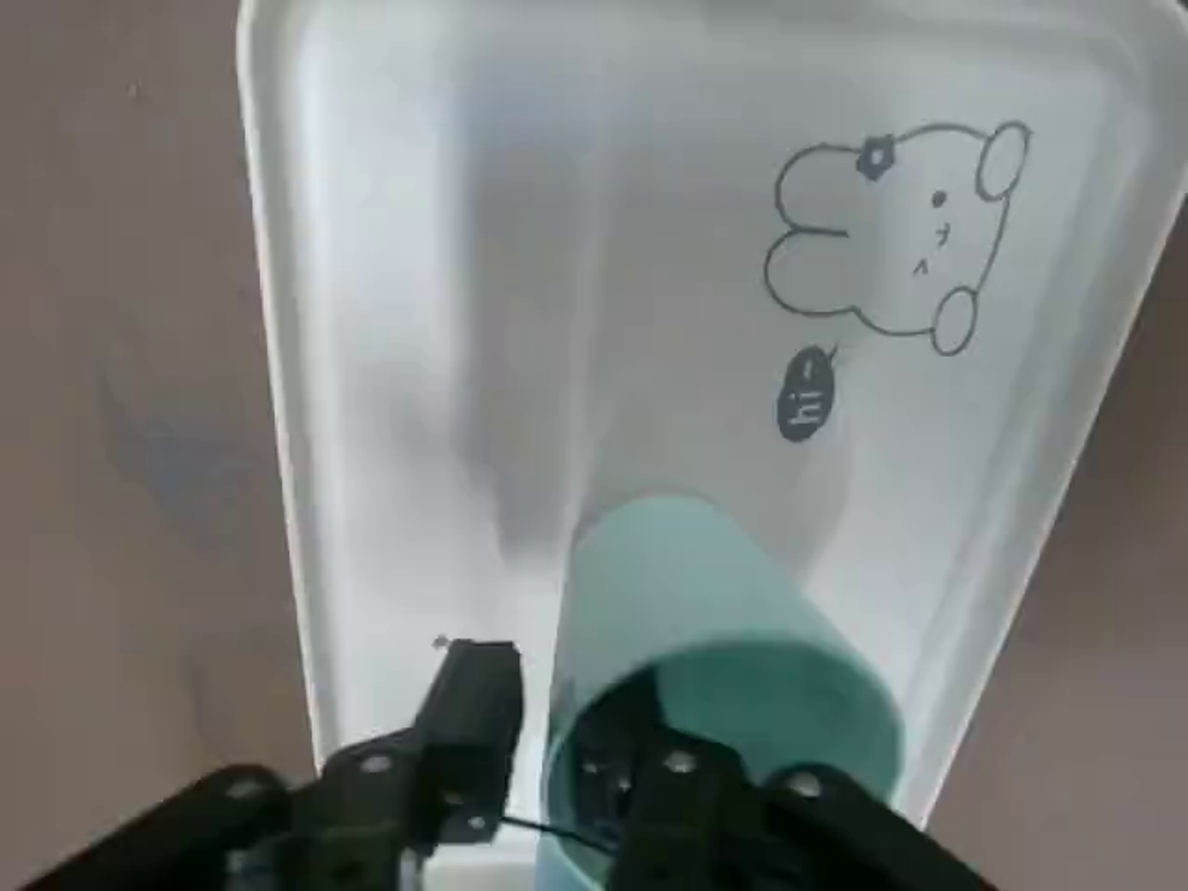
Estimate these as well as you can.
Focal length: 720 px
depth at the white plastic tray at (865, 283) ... 188 millimeters
